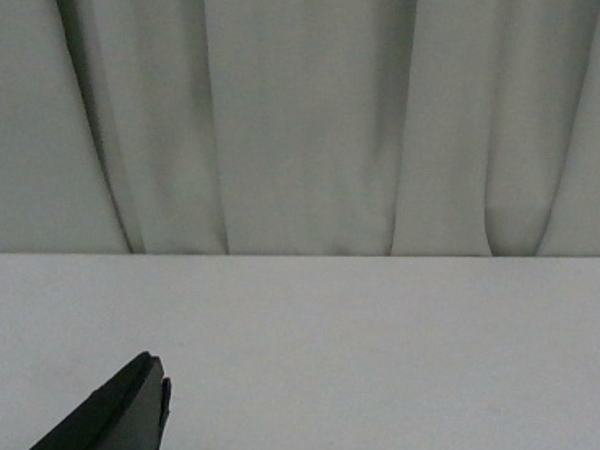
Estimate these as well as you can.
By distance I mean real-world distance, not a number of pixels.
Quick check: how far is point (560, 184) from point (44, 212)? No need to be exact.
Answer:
444 mm
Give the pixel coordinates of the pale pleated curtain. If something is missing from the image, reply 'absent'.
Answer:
(314, 28)
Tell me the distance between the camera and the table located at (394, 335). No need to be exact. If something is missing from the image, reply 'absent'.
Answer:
About 502 mm.
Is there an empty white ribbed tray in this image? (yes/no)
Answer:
no
